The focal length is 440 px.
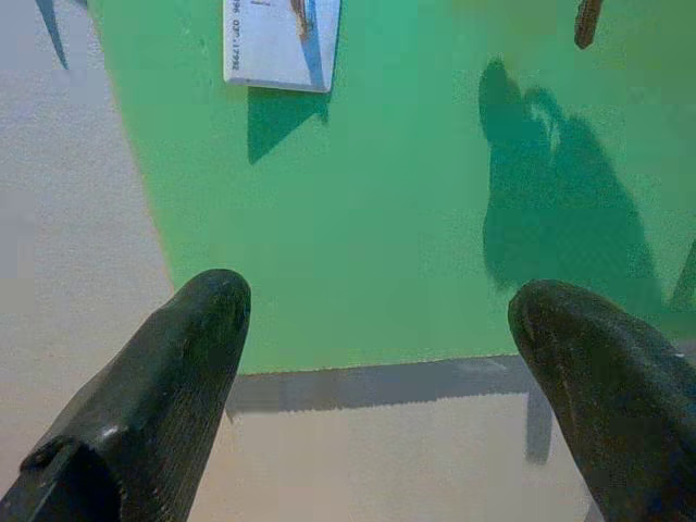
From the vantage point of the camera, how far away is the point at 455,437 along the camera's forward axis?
0.387 metres

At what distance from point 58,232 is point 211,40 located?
15.1 cm

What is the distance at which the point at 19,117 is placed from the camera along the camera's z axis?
0.226 m

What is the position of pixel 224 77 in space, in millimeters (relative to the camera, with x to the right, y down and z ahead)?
(-57, -84, 204)

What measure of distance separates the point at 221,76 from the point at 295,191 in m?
0.067

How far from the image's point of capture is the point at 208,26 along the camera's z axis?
7.83 inches

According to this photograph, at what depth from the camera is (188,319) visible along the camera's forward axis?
0.247 ft

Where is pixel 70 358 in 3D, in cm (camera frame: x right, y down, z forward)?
(-20.2, 7.0, 32.1)

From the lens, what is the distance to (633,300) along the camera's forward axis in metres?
0.293

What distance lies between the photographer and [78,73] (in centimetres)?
21.5

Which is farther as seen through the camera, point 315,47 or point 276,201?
point 276,201

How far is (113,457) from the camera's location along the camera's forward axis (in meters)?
0.055

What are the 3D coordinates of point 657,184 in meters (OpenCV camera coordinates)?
(0.174, -0.043, 0.250)

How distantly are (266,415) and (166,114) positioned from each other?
0.807 ft

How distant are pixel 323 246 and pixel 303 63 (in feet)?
0.328

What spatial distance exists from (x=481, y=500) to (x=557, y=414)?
1.394 ft

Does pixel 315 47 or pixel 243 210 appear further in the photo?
pixel 243 210

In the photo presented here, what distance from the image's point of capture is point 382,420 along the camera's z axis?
0.371 meters

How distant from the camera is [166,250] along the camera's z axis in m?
0.261

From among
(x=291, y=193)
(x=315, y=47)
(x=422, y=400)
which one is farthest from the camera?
(x=422, y=400)

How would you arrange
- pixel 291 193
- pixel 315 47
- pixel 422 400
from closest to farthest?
pixel 315 47
pixel 291 193
pixel 422 400

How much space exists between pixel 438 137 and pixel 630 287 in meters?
0.168

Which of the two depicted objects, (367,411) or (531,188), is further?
(367,411)
